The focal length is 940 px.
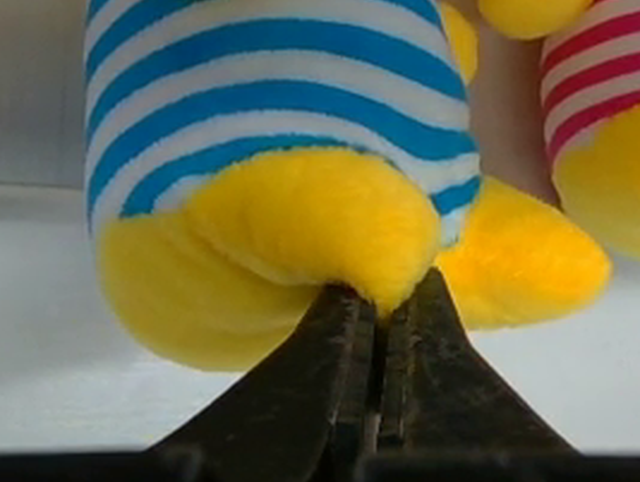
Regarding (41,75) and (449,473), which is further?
(41,75)

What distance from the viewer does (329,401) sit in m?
0.091

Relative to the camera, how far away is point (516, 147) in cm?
27.1

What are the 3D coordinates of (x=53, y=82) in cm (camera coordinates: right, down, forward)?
(-5.7, -3.5, 20.9)

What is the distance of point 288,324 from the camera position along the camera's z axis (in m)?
0.141

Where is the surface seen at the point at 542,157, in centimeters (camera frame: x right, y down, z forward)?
(6.7, -2.5, 27.5)

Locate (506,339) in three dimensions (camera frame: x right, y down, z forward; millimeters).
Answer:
(70, 36, 347)

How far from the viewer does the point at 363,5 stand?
148 mm

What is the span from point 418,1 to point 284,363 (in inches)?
3.15

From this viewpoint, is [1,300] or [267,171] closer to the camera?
[267,171]

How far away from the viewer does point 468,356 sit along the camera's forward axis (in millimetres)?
102

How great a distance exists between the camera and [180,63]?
0.146 metres

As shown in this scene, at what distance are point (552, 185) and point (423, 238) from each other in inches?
6.09

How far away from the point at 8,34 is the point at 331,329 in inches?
4.98

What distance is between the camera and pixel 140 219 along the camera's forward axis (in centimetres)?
14.2

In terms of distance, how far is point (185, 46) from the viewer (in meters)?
0.146

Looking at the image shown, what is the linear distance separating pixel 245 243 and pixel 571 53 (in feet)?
0.456

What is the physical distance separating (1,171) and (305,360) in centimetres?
12.2

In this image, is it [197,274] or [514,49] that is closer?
[197,274]

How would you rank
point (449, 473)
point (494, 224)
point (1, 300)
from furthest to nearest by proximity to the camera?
1. point (1, 300)
2. point (494, 224)
3. point (449, 473)

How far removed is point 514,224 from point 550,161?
85 millimetres

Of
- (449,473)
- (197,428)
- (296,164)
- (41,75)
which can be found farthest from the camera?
(41,75)

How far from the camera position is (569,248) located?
175 mm
